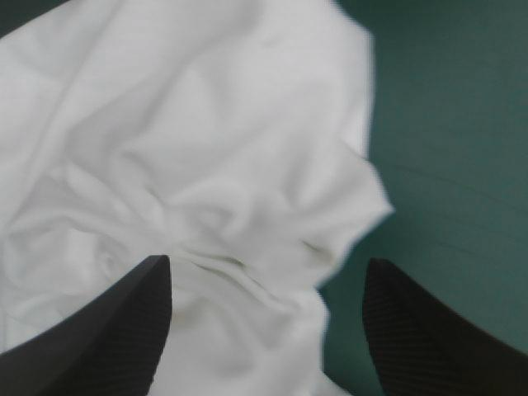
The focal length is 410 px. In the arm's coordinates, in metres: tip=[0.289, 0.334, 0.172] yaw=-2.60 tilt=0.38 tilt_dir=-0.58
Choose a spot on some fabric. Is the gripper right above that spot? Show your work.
Fabric: at (193, 131)
Spot straight below the gripper: (293, 239)
Offset right in the image ≈ -0.052 m
Offset up in the image ≈ 0.053 m
Image right, in the arm's axes = (cos(yaw), sin(yaw)) = (cos(-2.60), sin(-2.60)) = (-0.857, -0.516)
Image up, in the arm's axes = (-sin(yaw), cos(yaw)) = (0.516, -0.857)
Move = offset right * image right + offset up * image up = -0.052 * (-0.857, -0.516) + 0.053 * (0.516, -0.857) = (0.072, -0.019) m
New position = tip + move = (0.289, 0.334) + (0.072, -0.019) = (0.361, 0.315) m
Distance to move = sqrt(0.072^2 + (-0.019)^2) = 0.074 m
Lined up (within 0.02 m)? 0.074 >= 0.02, so no
